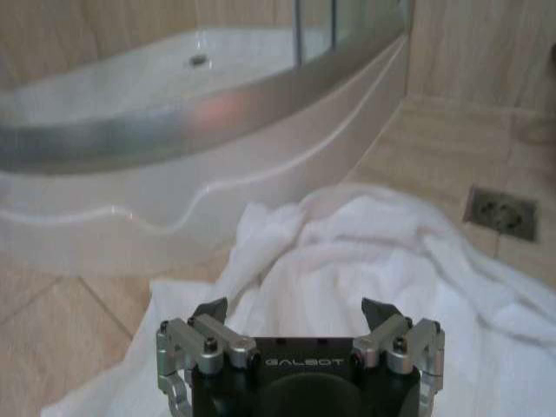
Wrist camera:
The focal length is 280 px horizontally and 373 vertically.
How far does the floor drain seen at (x=501, y=211) lie from the point of view of this shot?
about 46.2 centimetres
How far is it from pixel (x=38, y=24) over to the floor drain seen at (x=501, y=211)?
about 117.2 centimetres
Give the depth of pixel (x=530, y=136) relative to the camera.
about 59.2 centimetres
is pixel (x=495, y=132) further away than 31 centimetres from cam
Answer yes or no.
yes
Kindly provide the distance between pixel (x=498, y=160) and pixel (x=495, y=132).
about 9.7 centimetres
I want to know how far pixel (x=530, y=136) is from pixel (x=437, y=96).
about 22.0 centimetres
